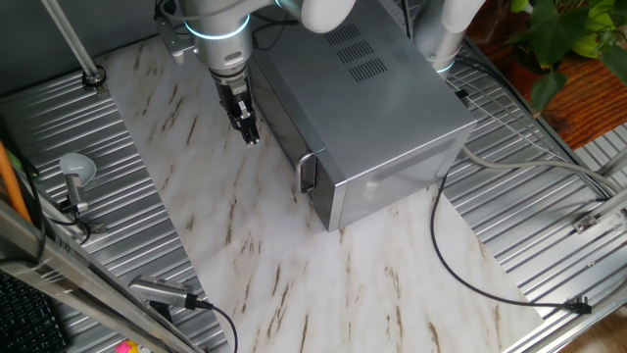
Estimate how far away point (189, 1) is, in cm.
62.3
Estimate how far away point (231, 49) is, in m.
0.71
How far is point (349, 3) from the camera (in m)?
0.64
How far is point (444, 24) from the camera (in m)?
0.95
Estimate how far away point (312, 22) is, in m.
0.63
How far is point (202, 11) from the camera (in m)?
0.63
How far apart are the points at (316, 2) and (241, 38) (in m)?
0.16
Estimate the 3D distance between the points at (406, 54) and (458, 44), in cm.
12.6
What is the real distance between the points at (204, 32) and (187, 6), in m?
0.05
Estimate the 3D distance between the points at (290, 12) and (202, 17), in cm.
12.5
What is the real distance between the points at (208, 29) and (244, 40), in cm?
6.9
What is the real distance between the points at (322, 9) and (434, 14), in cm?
42.4
